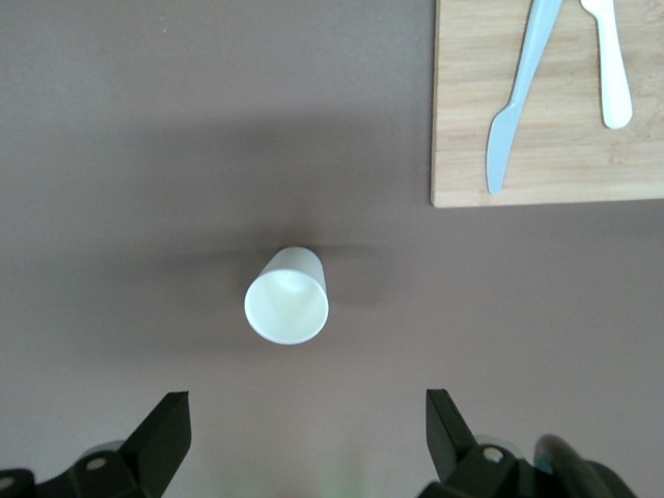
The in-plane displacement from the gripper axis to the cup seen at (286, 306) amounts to 3.5 cm left and 2.5 cm down.
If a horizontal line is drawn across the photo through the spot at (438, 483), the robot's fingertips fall above it.
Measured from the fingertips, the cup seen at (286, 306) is 24.8 cm away.
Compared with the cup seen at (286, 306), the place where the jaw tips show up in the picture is lower.
